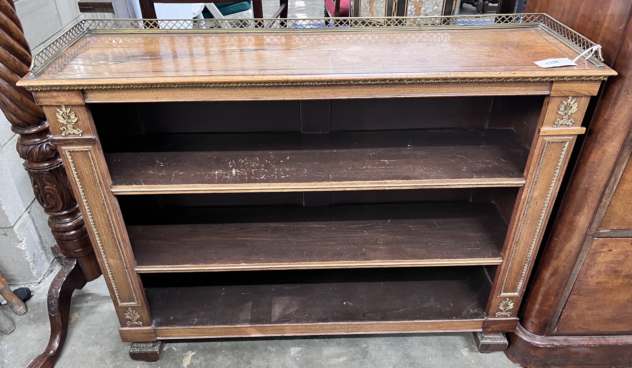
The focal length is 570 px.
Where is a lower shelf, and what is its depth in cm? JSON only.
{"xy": [320, 237], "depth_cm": 138.3}
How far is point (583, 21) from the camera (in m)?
1.16
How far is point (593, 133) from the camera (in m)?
1.14
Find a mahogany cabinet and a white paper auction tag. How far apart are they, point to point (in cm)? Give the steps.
Mahogany cabinet: pixel (315, 168), depth ≈ 123.5 cm
White paper auction tag: pixel (567, 59), depth ≈ 109.0 cm
Offset across the image ≈ 52.1 cm
Depth offset = 123.5 - 109.0 = 14.5 cm
Total distance = sqrt(offset across the image^2 + depth offset^2) = sqrt(52.1^2 + 14.5^2) = 54.1 cm
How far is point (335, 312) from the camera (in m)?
1.44
